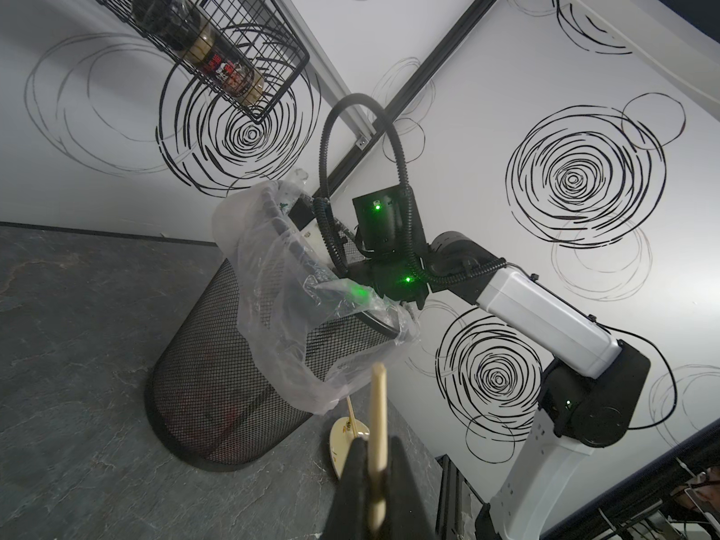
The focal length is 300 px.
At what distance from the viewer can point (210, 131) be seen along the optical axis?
1.750 feet

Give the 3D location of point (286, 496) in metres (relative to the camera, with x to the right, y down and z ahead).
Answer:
(-0.096, 0.279, 0.399)

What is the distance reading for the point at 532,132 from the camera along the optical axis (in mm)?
721

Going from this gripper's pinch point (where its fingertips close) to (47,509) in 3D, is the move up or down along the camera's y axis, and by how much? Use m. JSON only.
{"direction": "down", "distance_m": 0.128}

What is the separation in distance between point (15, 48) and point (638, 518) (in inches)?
48.50

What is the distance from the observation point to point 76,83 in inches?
14.70

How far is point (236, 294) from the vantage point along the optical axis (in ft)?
0.979

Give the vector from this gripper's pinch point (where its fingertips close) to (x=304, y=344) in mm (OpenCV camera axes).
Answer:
(-49, 6, 156)

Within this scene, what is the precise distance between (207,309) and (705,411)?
0.977m

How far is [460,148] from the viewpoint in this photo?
77.6cm

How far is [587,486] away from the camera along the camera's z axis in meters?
0.679

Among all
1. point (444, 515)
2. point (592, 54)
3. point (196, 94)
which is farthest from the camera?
point (592, 54)

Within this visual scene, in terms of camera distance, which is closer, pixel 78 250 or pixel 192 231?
pixel 78 250

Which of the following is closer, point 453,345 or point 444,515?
point 444,515

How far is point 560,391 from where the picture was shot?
0.385 metres

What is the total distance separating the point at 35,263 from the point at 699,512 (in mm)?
1212

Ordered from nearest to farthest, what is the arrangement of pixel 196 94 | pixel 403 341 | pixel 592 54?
1. pixel 403 341
2. pixel 196 94
3. pixel 592 54

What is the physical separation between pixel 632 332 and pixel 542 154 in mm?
436

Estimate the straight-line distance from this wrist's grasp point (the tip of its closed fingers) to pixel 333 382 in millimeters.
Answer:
211

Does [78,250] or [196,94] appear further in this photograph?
[196,94]

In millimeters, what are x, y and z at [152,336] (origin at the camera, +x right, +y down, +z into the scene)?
(-282, 85, 425)

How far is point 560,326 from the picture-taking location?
13.73 inches

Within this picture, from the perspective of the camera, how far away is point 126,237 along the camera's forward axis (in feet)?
1.792

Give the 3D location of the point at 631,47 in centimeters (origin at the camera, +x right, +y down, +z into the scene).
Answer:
(61.4, -46.9, 65.6)

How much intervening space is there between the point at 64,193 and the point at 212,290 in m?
0.304

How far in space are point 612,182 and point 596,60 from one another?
26.9cm

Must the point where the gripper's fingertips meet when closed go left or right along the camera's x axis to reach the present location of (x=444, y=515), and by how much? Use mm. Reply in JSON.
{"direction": "right", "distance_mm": 167}
